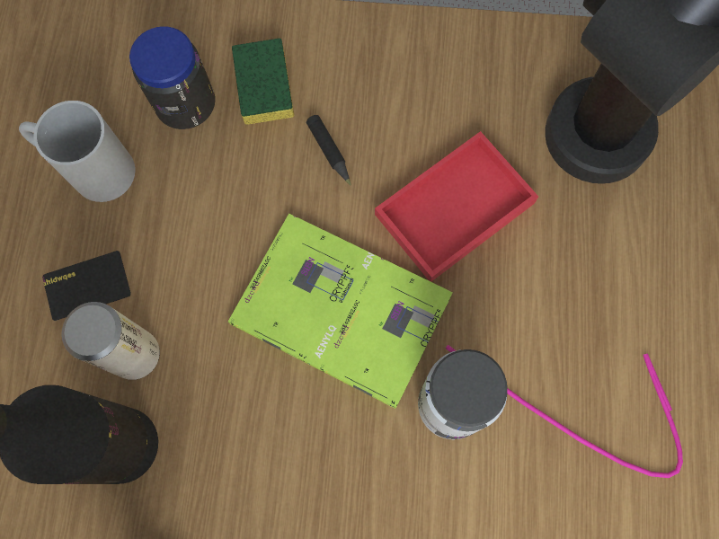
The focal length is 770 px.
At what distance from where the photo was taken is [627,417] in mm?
778

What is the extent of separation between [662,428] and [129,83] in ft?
2.269

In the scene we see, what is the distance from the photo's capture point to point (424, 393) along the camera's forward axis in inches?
26.64

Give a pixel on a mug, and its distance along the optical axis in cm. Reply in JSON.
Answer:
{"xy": [75, 140], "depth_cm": 83.6}

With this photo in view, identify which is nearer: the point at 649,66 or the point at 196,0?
the point at 649,66

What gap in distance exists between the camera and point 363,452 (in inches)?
30.47

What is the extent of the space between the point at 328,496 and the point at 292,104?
0.427 meters

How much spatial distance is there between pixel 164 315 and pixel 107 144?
7.31 inches

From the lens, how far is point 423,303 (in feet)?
2.626

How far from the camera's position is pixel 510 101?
0.875 meters

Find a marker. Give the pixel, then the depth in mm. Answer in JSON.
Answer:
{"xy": [328, 146], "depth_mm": 846}

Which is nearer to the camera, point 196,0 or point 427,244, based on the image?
point 427,244

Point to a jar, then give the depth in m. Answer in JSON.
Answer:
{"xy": [173, 77], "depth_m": 0.772}

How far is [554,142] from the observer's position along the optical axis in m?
0.830

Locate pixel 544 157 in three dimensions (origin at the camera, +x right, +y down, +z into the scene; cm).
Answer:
(20.5, -12.4, 85.6)

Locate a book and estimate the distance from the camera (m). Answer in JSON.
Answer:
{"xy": [341, 310], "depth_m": 0.800}

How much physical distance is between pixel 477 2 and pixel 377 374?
132.7 centimetres

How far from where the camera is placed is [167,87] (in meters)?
0.782

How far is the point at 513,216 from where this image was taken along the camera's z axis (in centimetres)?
81.9

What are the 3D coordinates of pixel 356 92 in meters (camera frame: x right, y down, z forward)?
(-0.004, -0.203, 0.882)

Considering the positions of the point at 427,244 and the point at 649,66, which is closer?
the point at 649,66
